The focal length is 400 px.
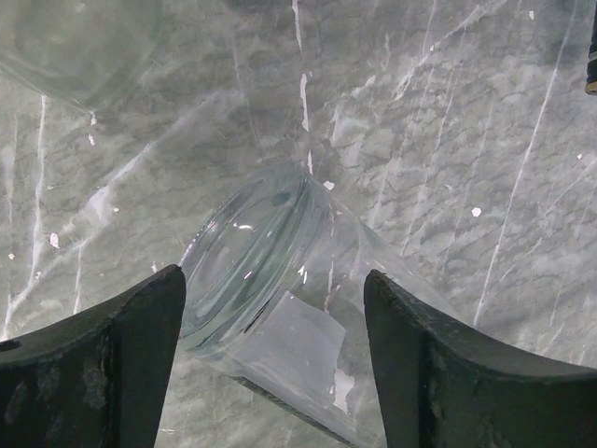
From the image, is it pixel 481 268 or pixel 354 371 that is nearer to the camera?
pixel 354 371

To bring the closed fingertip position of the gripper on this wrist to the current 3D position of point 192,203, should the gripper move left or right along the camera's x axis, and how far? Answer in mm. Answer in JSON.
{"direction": "left", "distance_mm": 47}

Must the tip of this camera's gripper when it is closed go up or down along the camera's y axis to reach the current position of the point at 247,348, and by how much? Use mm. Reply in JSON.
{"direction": "down", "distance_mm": 51}

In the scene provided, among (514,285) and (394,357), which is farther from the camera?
(514,285)

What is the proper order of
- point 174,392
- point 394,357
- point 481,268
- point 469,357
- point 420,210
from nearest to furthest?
1. point 469,357
2. point 394,357
3. point 174,392
4. point 420,210
5. point 481,268

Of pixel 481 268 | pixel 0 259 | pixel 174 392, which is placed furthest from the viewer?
pixel 481 268

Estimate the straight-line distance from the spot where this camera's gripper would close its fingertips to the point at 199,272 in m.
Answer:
0.08

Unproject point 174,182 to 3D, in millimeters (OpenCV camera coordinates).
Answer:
(-64, -21, 206)

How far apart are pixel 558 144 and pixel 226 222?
241 mm

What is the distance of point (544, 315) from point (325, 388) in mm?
188

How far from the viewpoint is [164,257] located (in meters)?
0.21

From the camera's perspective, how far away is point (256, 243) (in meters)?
0.22

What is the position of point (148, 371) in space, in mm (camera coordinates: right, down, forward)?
(-40, 39, 105)

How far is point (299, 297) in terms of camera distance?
233mm

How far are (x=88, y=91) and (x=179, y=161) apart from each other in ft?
0.17

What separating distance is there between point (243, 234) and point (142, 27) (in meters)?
0.11

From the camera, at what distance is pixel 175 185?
0.679ft

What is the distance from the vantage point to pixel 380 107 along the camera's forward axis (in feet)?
0.78

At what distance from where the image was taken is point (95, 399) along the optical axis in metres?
0.07

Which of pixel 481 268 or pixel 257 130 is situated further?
pixel 481 268

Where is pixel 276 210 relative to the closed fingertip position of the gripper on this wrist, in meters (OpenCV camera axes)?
(-0.003, -0.026, 0.073)

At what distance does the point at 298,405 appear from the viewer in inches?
9.94

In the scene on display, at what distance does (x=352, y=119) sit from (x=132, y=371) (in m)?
0.18

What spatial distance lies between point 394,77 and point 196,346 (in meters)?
0.19

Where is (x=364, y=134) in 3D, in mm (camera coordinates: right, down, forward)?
(38, -52, 237)

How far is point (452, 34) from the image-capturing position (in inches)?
9.63

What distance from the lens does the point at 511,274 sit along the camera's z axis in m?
0.29
